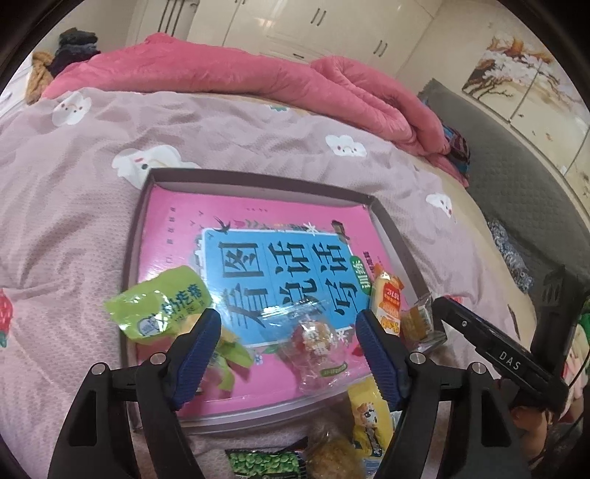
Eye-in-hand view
[request] Estimate, in the real 3D scene, the distance from the yellow pack at (369, 416) to the green snack pack at (159, 307). Give it in cm.
[reply] about 15.9 cm
[request] Which is the more faraway one, the shallow grey box at (258, 177) or the spot at (132, 329)?
[reply] the shallow grey box at (258, 177)
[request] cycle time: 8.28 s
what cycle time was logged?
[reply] The logged cycle time was 8.28 s.
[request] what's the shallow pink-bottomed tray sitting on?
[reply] It's sitting on the pale lilac-grey bedding.
[request] Which one's further back, the spot at (311, 191) or the yellow pack at (369, 416)?
[reply] the spot at (311, 191)
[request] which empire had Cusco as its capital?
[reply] the Inca Empire
[request] Give me the depth of the pink quilt at (240, 77). Give it in cm.
[reply] about 45.3 cm
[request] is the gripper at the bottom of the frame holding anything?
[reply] No, its two black fingers are spread open and aren't gripping anything.
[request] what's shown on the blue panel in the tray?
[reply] large dark Chinese characters
